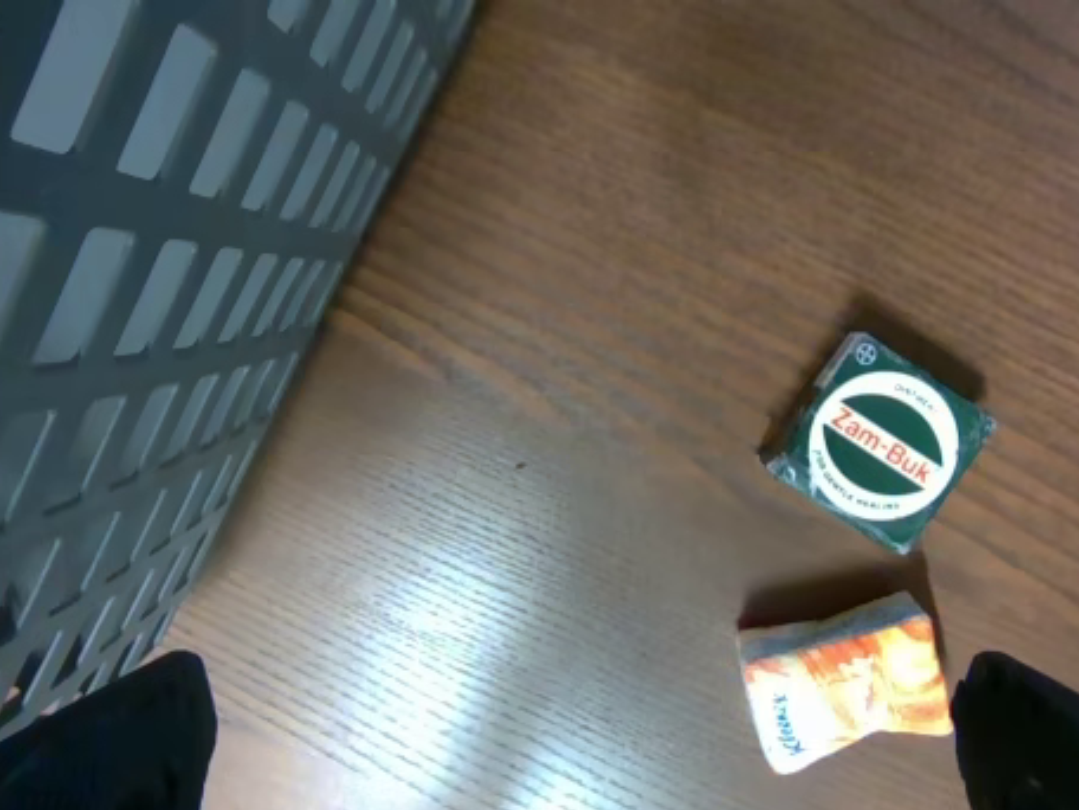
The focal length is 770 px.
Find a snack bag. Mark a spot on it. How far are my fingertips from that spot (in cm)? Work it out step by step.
Where the fingertips would meet: at (567, 700), depth ≈ 9.5 cm
Snack bag: at (841, 673), depth ≈ 28.8 cm
Forward = object depth − fingertip depth = 28.8 − 9.5 = 19.3 cm
Right of the fingertips ≈ 10.1 cm
Down from the fingertips ≈ 5.9 cm
Distance = √(forward² + right² + down²) = √(19.3² + 10.1² + 5.9²) = 22.6 cm
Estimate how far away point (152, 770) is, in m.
0.09
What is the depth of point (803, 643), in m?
0.30
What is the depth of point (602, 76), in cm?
30.4
